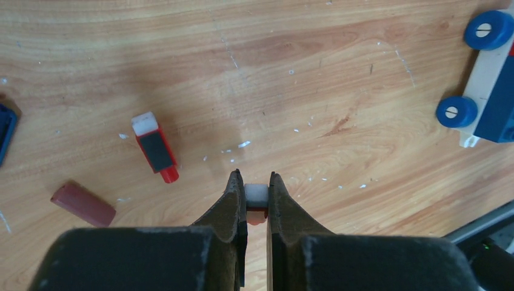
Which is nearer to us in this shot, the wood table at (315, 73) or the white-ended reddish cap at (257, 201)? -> the white-ended reddish cap
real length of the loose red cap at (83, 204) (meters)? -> around 0.031 meters
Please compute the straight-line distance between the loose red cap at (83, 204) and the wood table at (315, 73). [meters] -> around 0.155 meters
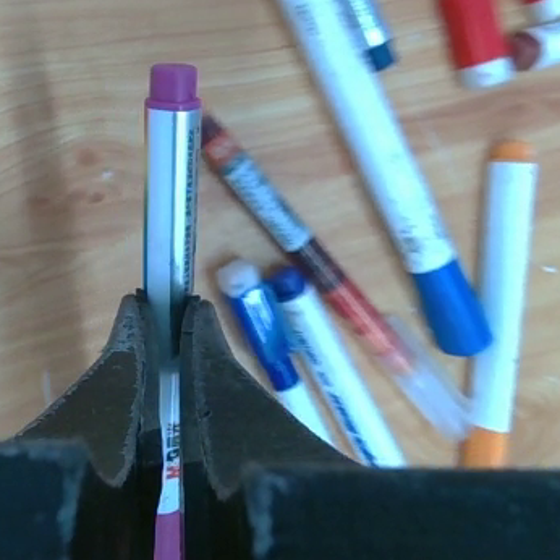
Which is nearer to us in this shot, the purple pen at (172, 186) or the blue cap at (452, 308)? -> the purple pen
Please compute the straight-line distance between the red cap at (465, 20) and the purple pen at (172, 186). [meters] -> around 0.132 meters
